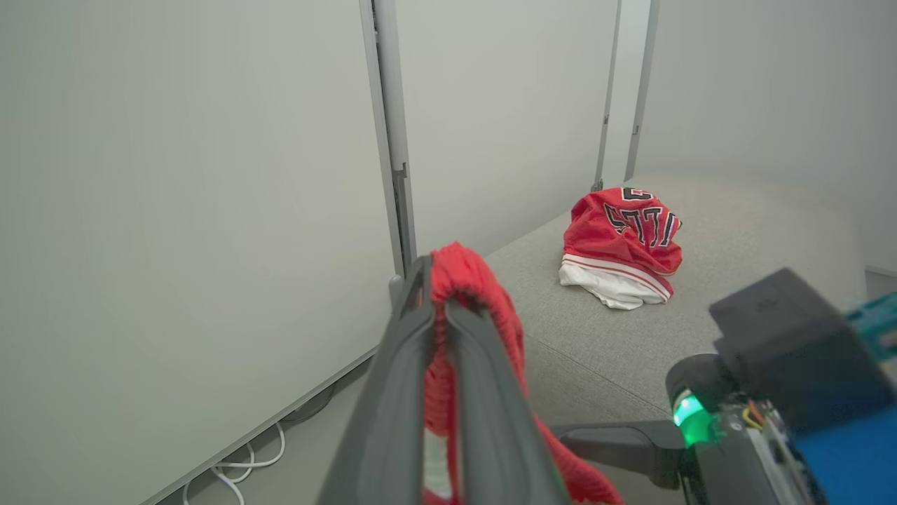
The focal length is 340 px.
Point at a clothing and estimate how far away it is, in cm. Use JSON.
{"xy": [621, 250], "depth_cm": 48.0}
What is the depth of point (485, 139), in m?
0.923
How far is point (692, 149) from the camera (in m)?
1.209
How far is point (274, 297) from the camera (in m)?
0.622
